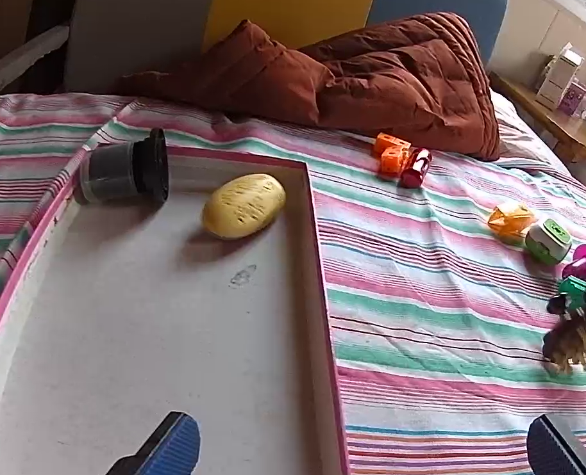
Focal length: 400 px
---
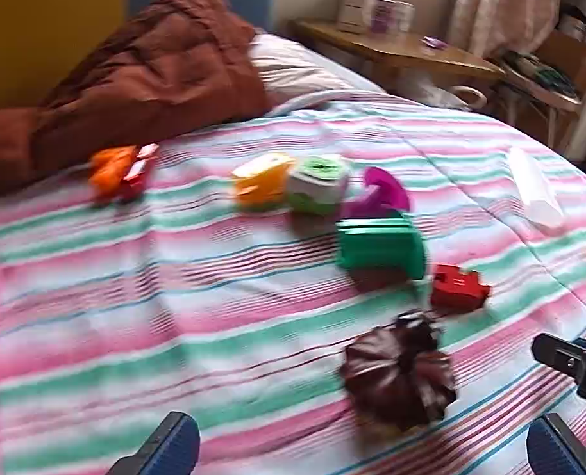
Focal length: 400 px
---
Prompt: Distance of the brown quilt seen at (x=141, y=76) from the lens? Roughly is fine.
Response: about 0.43 m

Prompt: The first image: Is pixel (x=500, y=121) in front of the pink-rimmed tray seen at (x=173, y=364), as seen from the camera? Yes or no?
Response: no

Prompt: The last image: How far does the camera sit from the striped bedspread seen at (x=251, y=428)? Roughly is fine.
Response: about 0.19 m

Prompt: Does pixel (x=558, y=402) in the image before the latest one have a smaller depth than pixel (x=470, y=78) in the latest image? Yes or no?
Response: yes

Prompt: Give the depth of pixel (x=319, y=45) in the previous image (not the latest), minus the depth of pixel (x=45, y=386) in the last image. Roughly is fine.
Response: 0.49 m

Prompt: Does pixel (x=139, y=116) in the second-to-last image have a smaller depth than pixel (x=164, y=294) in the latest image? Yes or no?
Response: no

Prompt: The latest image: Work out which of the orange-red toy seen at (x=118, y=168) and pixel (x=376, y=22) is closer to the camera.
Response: the orange-red toy seen at (x=118, y=168)

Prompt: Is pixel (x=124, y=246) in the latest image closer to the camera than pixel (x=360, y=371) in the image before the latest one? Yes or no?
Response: no

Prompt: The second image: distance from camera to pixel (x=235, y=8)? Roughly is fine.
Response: about 0.87 m

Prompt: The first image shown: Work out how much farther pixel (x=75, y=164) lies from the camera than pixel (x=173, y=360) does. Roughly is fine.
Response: about 0.12 m

